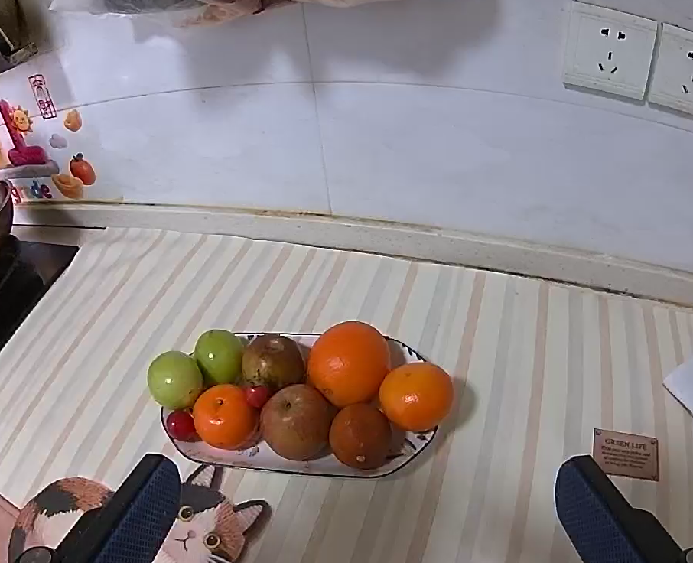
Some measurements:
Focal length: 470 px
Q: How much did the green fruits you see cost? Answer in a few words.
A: Can't tell from the photo
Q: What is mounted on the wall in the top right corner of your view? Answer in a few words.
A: White electrical outlets
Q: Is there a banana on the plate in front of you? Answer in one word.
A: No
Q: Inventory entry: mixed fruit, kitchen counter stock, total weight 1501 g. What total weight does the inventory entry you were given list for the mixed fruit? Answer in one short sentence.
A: The entry lists a total weight of 1501 g.
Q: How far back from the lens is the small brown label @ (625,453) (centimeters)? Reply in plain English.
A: About 37.4 cm from the camera.
